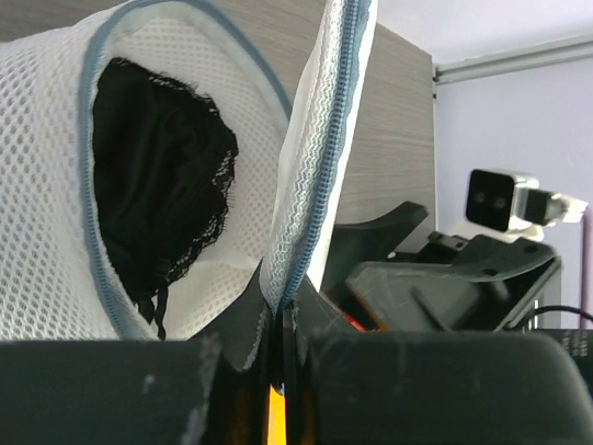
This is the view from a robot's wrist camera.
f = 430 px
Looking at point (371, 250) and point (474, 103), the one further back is point (474, 103).
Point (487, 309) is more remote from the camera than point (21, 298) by 8.9 centimetres.
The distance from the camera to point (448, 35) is 62.0 centimetres.
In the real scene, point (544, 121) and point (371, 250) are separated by 54.4 centimetres, point to point.
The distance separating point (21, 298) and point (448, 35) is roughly 64.4 centimetres.
